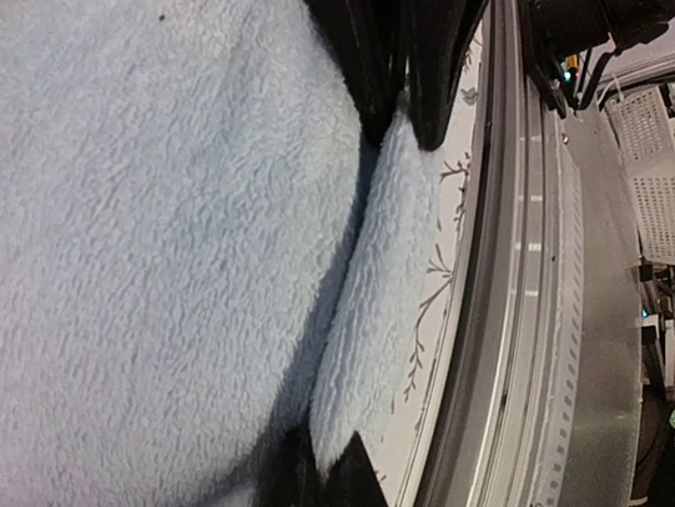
Note to self: check how much farther point <623, 365> is from the camera than the light blue towel at pixel <115, 251>.
Answer: 33.4 cm.
What is the distance between the camera and point <408, 195>?
Answer: 11.3 cm.
hey which is further back, point <374, 281> or point <105, 329>
Answer: Point <374, 281>.
Tell me the distance between the camera and point <341, 436>.
Answer: 8.4 cm.
Distance, point <408, 195> to the light blue towel at pixel <115, 251>?
Answer: 7.6 cm.
Point <186, 312> — depth?
Answer: 7.7 cm.
Give me the range from the camera to point <140, 204>.
Answer: 7.3 cm.
How far is point <623, 365> away from point <105, 329>?
Answer: 51.2 cm.
